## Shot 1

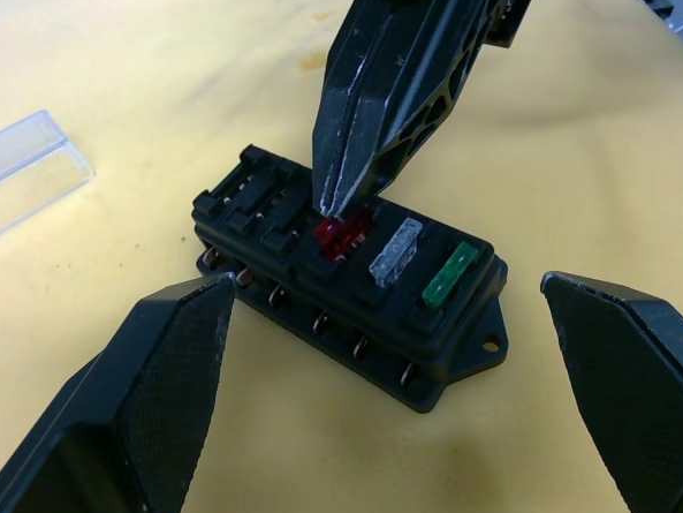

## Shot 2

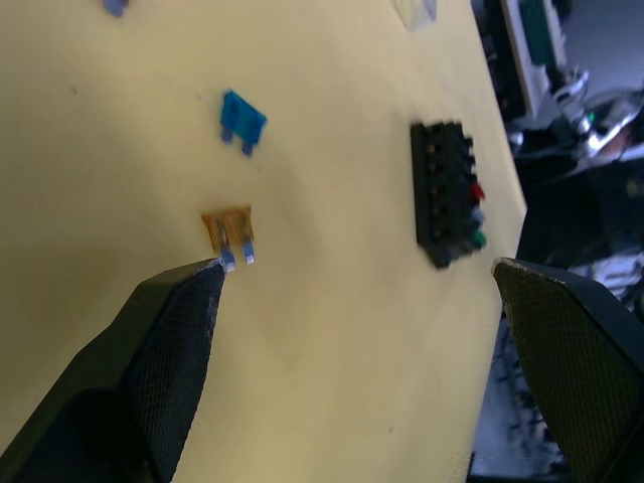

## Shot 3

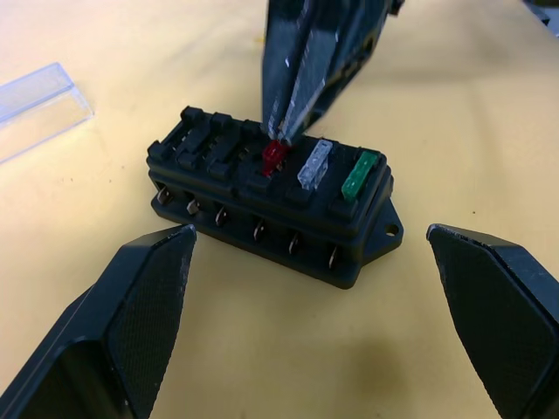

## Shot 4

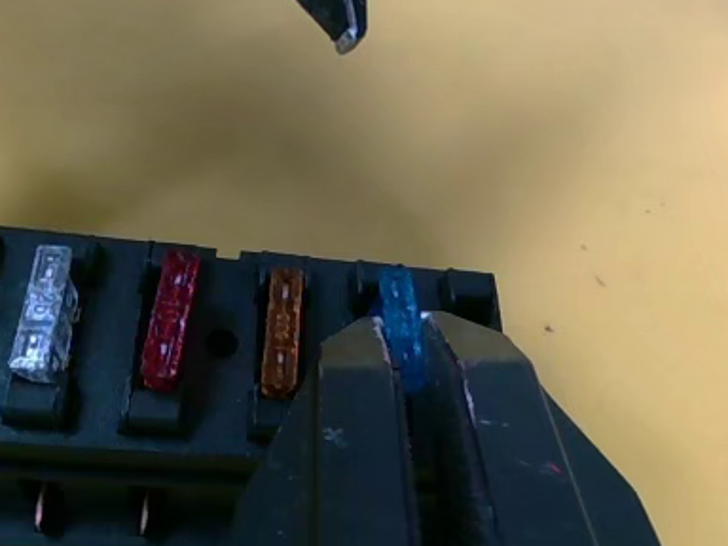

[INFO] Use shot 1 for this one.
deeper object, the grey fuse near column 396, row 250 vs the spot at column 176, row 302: The grey fuse near column 396, row 250
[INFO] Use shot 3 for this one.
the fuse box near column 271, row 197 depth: 12.4 cm
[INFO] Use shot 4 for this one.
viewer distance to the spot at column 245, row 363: 11.3 cm
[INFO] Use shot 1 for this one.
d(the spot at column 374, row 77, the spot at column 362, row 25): 1.6 cm
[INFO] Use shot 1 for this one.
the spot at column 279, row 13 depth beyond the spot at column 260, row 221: 13.6 cm
